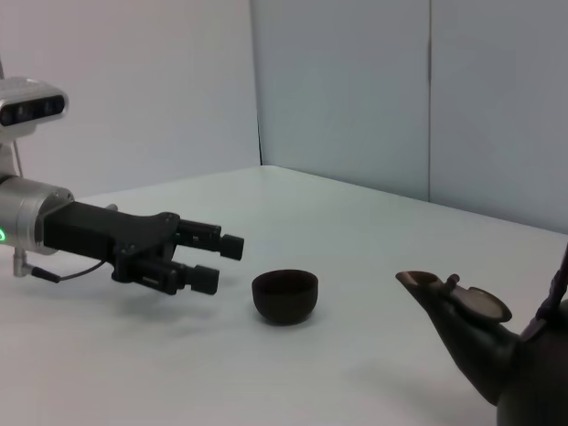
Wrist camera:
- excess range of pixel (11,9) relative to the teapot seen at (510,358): 479 mm
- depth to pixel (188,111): 901 mm
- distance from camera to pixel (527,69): 573 mm
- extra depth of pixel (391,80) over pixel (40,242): 281 mm
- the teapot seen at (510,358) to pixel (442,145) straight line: 476 mm
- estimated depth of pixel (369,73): 752 mm
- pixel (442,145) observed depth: 686 mm
